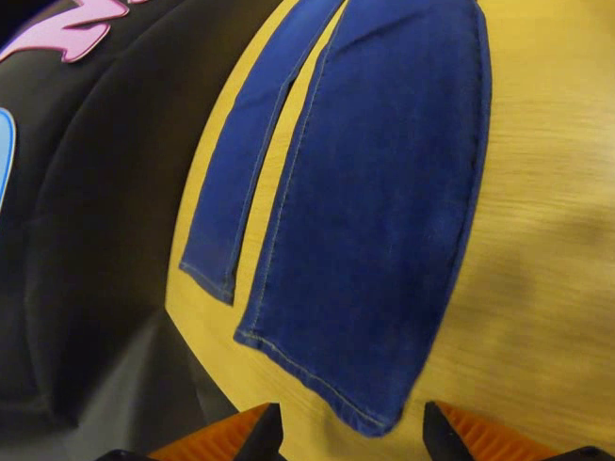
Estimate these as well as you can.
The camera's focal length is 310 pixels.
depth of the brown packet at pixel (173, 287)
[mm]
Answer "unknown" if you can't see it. unknown
The spot at pixel (345, 102) is further than the spot at pixel (427, 129) by how much? [mm] About 70 millimetres.
Point to the jeans, then give the depth in mm. Answer "unknown" if you can't see it. (377, 201), 183 millimetres
